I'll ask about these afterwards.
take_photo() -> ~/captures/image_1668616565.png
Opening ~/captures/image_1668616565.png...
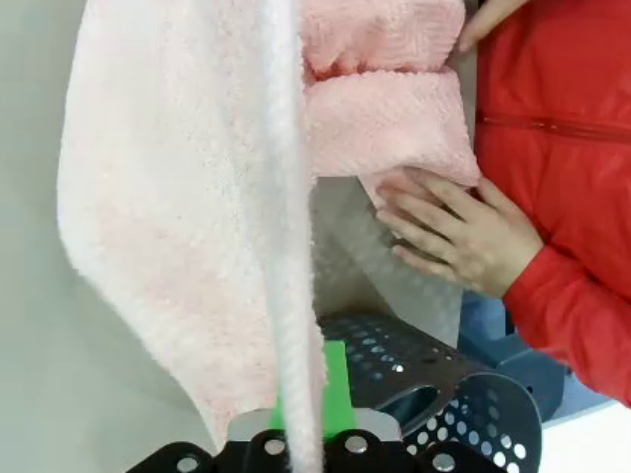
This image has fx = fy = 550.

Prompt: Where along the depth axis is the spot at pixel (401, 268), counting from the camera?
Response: 57.9 cm

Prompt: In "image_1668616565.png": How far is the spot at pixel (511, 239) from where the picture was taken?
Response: 48.6 cm

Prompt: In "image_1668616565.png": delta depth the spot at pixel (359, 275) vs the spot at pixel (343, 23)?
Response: 14.2 cm

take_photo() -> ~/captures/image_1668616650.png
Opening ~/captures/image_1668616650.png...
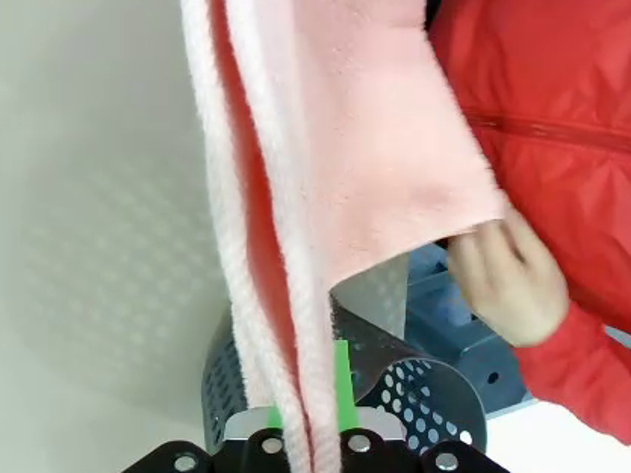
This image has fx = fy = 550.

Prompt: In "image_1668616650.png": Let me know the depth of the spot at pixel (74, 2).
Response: 42.3 cm

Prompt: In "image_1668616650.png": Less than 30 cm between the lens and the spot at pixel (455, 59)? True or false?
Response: false

